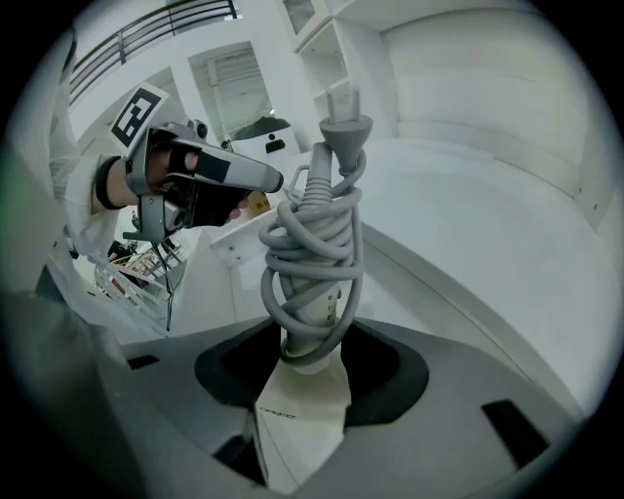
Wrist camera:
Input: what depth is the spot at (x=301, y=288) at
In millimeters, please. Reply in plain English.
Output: About 78 millimeters.
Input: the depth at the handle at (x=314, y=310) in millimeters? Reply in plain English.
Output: It's about 79 millimeters away.
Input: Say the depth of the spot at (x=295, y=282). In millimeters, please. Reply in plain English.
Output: Close to 79 millimeters.
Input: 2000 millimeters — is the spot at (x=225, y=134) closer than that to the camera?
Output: No
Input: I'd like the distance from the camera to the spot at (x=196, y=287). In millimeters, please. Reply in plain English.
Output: I'd say 168 millimeters.
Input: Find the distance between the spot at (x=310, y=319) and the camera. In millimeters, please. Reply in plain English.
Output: Its depth is about 79 millimeters.
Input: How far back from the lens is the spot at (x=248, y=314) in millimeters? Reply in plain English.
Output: Around 227 millimeters.
